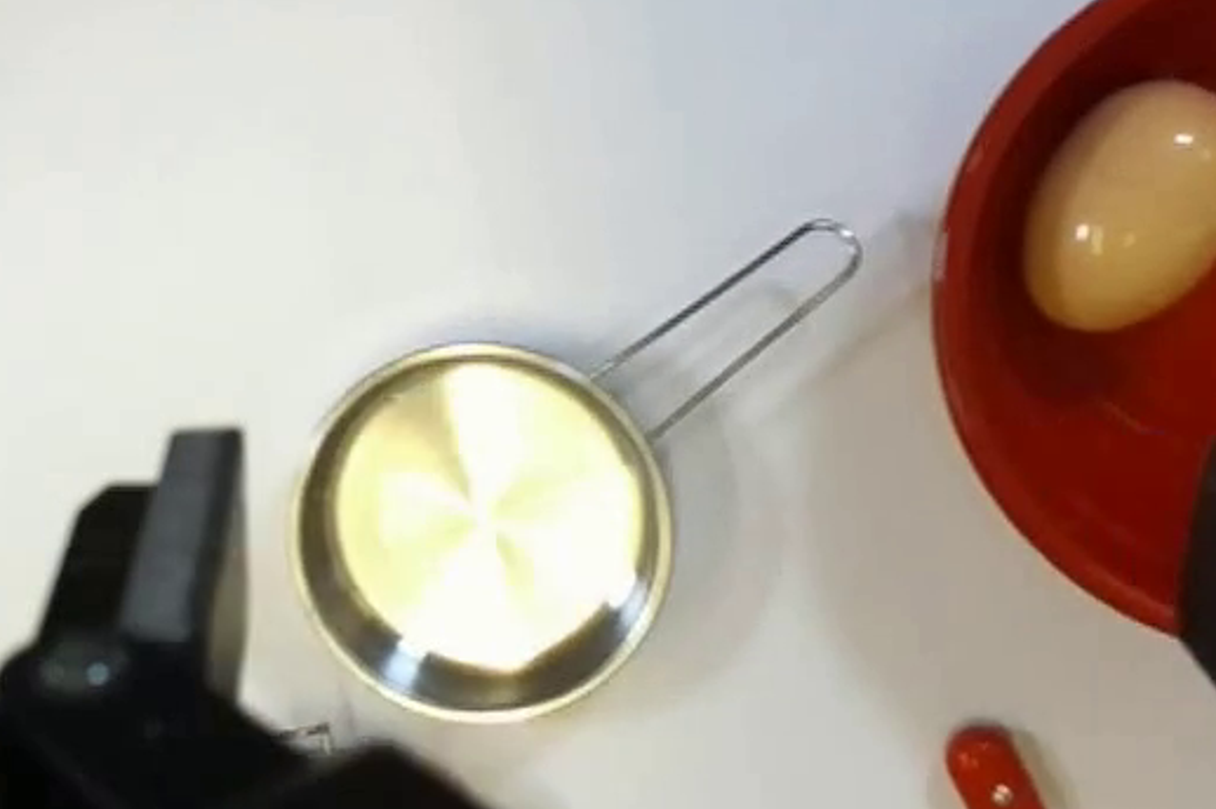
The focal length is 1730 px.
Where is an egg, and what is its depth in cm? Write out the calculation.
Position in the image: (1144, 203)
Opposite edges: (1058, 146), (1211, 268)
Apparent span = √((1211 - 1058)² + (268 - 146)²) = 196 px
Real span ≈ 4.7 cm
Depth = focal length · real span / apparent span = 1730 · 4.7 / 196 = 41.5 cm
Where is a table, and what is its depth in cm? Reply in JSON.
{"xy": [290, 95], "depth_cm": 47.9}
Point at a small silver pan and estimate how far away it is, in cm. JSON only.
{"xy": [490, 527], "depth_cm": 47.6}
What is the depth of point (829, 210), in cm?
45.8
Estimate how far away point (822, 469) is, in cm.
46.4
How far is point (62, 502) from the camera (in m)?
0.502
